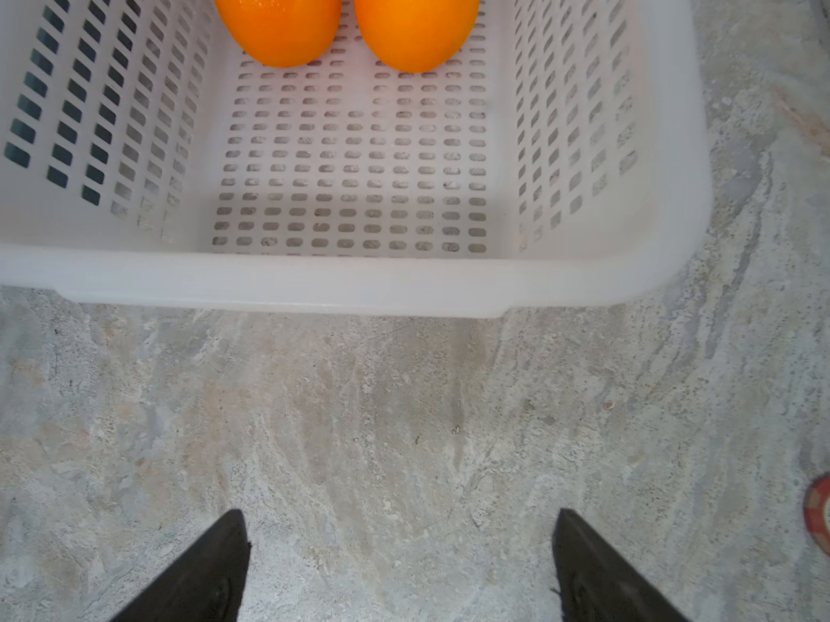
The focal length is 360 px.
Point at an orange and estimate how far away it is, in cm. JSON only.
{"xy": [280, 15], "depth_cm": 20.7}
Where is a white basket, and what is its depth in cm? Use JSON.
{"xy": [130, 170], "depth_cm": 19.0}
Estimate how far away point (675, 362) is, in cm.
20.6
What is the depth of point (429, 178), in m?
0.228
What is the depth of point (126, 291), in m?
0.119
